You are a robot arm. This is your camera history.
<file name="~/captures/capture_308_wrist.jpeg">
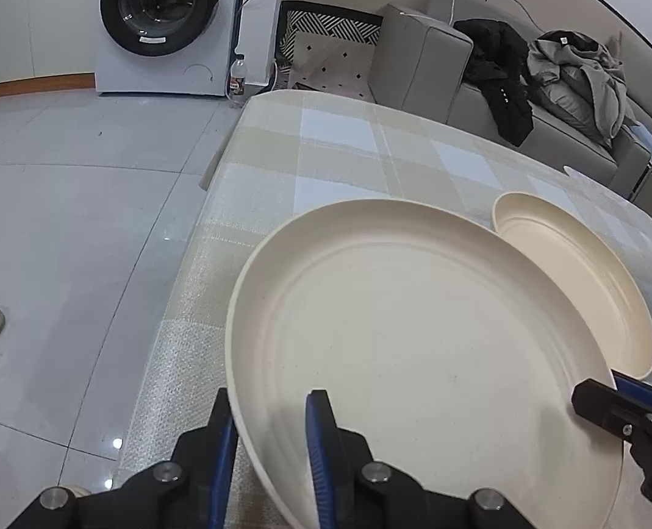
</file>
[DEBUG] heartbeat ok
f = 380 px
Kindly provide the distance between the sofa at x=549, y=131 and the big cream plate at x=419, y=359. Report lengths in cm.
about 213.0 cm

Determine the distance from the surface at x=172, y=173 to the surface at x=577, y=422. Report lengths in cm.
about 145.9 cm

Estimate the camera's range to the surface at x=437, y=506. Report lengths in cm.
about 6.7 cm

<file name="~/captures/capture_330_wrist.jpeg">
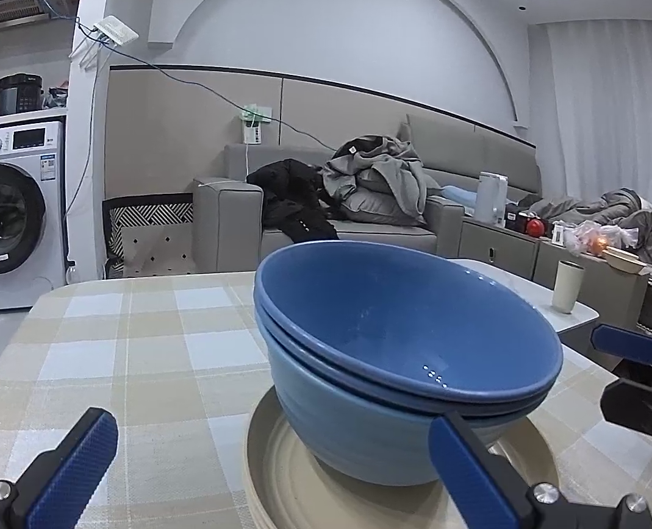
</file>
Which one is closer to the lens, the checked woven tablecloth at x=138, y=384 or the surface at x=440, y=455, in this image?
the surface at x=440, y=455

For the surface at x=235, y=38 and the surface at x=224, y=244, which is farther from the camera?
the surface at x=235, y=38

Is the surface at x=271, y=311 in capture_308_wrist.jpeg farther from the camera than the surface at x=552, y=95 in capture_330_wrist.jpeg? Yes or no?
no

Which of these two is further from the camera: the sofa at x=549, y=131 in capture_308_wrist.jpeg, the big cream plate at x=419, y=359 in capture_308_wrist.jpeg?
the sofa

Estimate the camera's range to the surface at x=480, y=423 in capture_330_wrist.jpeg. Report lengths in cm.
about 14.5 cm

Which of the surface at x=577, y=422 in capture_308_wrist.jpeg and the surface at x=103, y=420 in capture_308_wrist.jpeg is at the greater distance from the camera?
the surface at x=103, y=420 in capture_308_wrist.jpeg

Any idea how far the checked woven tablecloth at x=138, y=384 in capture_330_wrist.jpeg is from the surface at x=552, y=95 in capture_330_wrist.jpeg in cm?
about 489.0 cm

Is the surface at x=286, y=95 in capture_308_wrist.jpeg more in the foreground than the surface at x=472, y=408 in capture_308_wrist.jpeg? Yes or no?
no

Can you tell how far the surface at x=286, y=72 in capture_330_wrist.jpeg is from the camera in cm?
about 251.1 cm

